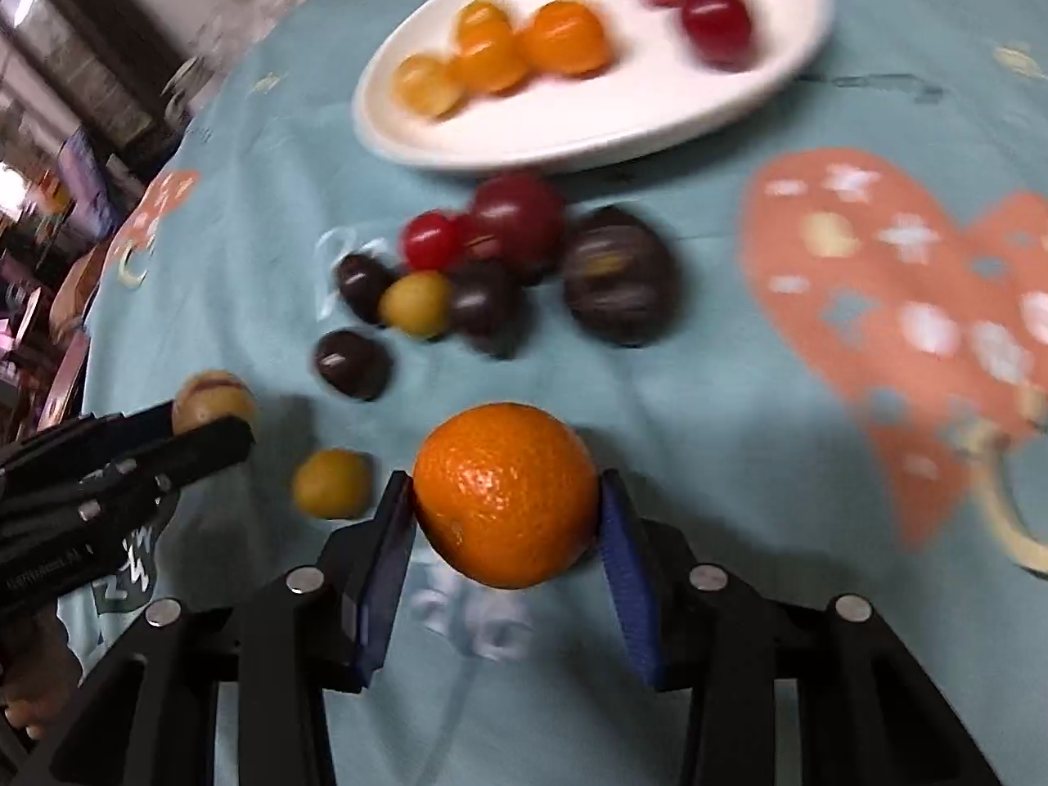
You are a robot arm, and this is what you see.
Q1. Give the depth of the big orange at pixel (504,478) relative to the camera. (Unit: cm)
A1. roughly 10.3 cm

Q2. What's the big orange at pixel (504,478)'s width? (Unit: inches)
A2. roughly 1.6 in

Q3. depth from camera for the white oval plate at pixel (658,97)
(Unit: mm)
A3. roughly 195 mm

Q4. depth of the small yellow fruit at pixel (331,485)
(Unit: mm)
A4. roughly 162 mm

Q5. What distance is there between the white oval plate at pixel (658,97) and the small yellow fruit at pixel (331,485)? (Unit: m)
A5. roughly 0.207 m

